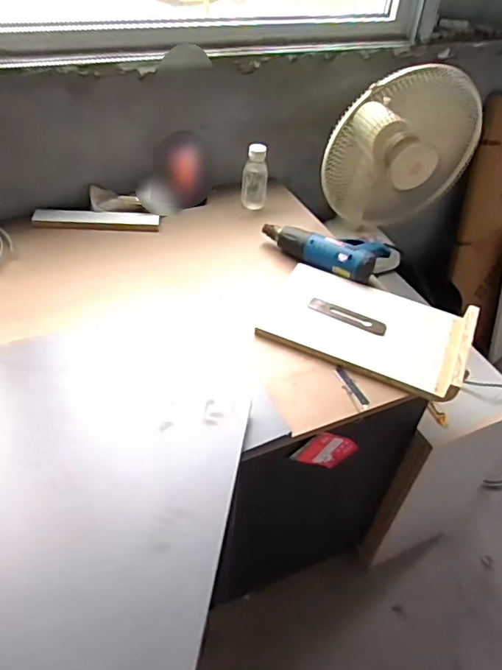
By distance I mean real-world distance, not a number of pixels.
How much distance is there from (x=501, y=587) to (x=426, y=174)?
3.737ft

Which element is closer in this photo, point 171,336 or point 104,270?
point 171,336

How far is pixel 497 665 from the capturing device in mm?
1277

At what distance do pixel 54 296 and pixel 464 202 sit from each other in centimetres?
135.5

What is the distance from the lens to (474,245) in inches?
72.63

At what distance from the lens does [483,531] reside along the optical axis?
1576 millimetres

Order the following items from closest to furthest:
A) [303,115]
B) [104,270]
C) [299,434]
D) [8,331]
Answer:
[299,434], [8,331], [104,270], [303,115]

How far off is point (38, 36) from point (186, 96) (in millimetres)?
329

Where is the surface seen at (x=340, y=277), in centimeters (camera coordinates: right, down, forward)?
(19.3, -12.5, 115.6)

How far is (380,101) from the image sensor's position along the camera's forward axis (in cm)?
138.2

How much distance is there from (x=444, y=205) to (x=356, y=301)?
858 millimetres

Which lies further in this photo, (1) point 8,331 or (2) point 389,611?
(2) point 389,611

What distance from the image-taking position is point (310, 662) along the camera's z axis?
1341 millimetres

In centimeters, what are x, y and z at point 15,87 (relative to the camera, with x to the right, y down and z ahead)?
(-48.8, -51.4, 111.2)

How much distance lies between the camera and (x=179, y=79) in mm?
1230

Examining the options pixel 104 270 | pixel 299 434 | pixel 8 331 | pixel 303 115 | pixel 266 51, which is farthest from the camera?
pixel 303 115

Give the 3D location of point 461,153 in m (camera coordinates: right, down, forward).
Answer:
(0.537, -0.462, 1.365)

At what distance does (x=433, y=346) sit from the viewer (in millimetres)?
1024

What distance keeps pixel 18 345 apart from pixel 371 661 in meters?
1.138

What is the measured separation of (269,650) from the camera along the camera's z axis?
1357mm

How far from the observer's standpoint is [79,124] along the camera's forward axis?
47.34 inches

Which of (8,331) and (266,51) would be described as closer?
(8,331)

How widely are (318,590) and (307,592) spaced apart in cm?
2.9
